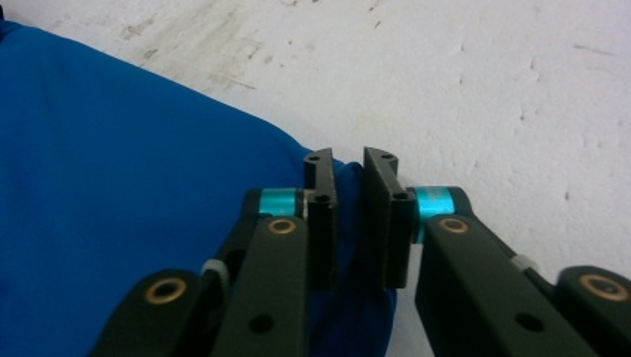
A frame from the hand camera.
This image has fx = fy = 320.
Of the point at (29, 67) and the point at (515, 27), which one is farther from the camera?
point at (29, 67)
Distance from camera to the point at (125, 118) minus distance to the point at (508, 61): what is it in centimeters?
2.1
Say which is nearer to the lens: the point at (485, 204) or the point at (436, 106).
point at (485, 204)
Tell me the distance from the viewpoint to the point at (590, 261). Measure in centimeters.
9.6
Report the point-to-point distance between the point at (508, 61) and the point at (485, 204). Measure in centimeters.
6.8
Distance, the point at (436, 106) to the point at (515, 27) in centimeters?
5.6
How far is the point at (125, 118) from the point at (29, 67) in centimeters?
8.9
